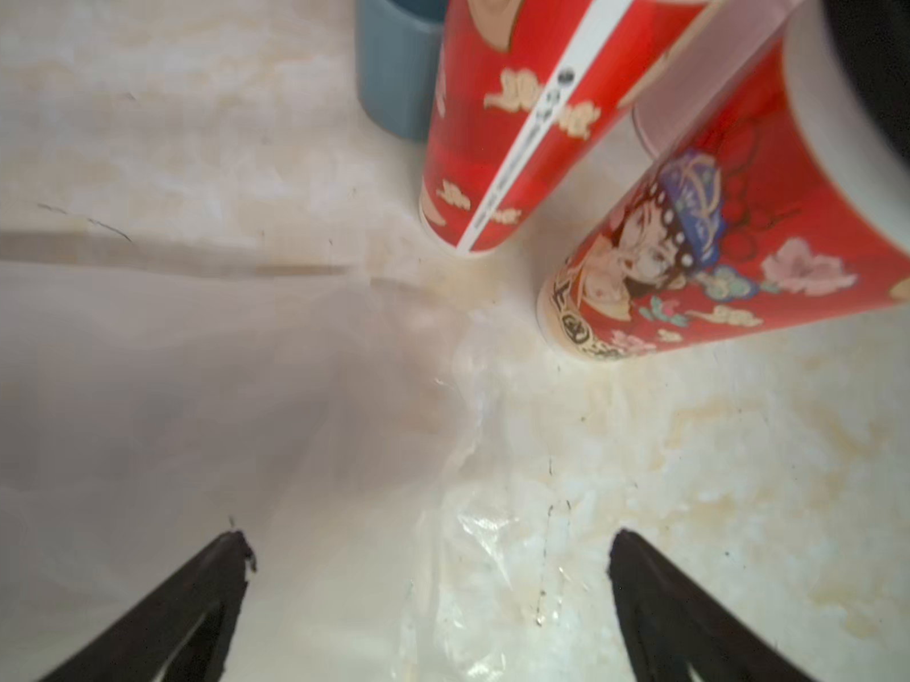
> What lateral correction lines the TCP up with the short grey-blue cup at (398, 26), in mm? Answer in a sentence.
Measured left/right from the fingertips, the short grey-blue cup at (398, 26) sits 12 mm to the left.
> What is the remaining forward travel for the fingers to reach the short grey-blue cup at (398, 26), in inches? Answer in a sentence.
Looking down the gripper's axis, the fingertips are behind the short grey-blue cup at (398, 26) by 6.1 in.
